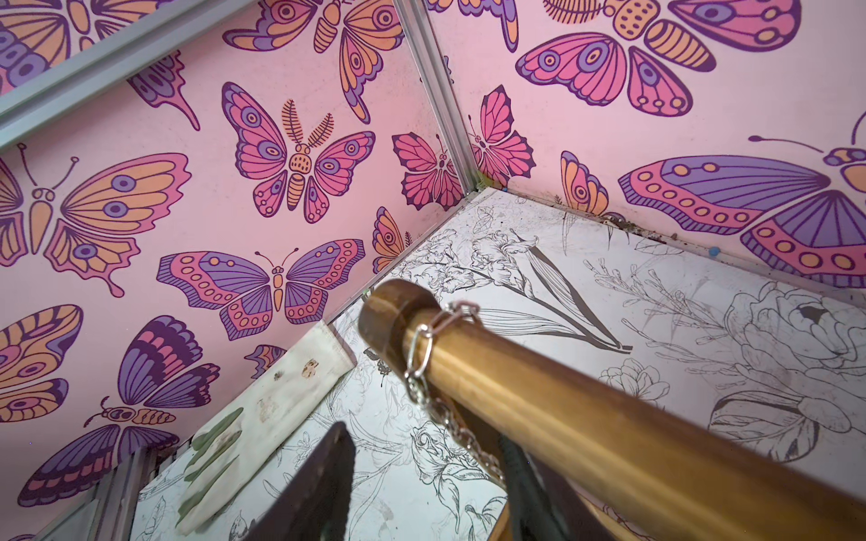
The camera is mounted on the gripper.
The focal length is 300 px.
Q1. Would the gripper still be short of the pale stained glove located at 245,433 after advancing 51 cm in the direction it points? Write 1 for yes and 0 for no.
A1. 0

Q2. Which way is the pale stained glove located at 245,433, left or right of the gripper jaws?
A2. Left

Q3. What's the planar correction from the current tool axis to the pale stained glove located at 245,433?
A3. 24.5 cm left, 28.4 cm down

